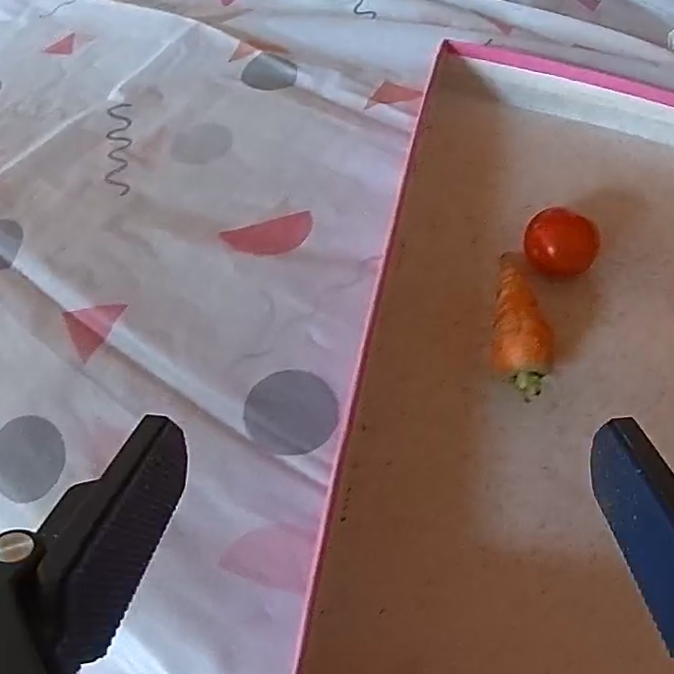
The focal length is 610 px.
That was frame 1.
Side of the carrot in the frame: right.
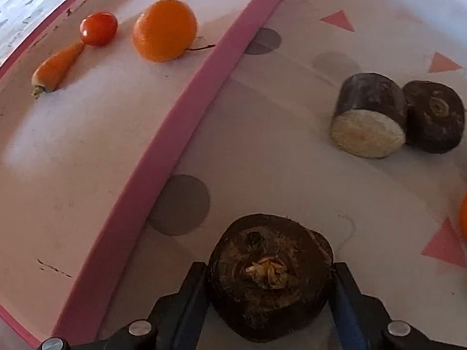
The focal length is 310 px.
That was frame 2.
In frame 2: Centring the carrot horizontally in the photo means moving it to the right.
